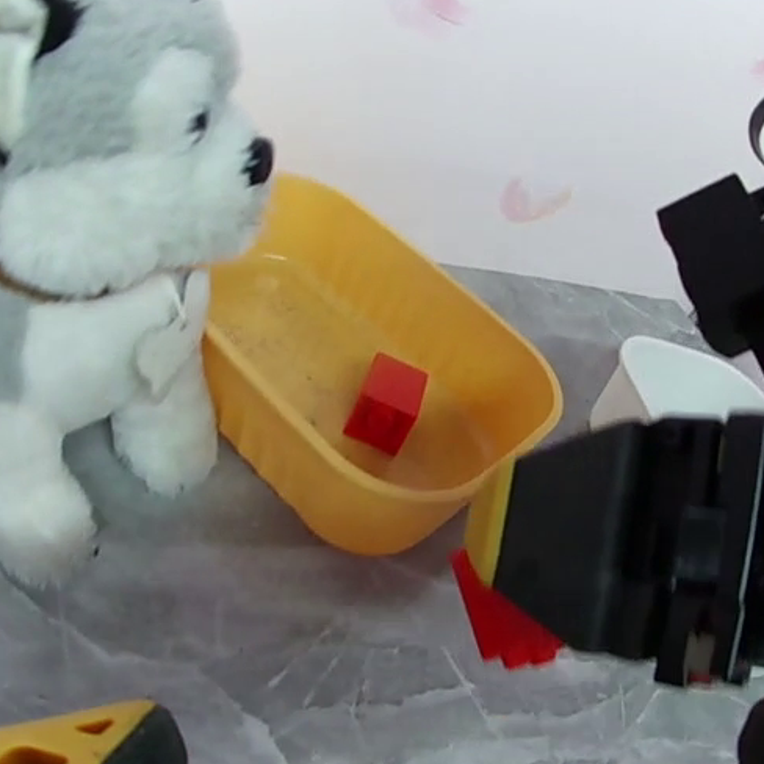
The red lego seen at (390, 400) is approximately 3.1 centimetres in width.
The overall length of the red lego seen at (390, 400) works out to 4.7 centimetres.
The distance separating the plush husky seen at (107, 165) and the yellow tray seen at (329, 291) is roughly 28.4 centimetres.
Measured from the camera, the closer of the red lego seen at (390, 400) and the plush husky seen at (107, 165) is the plush husky.
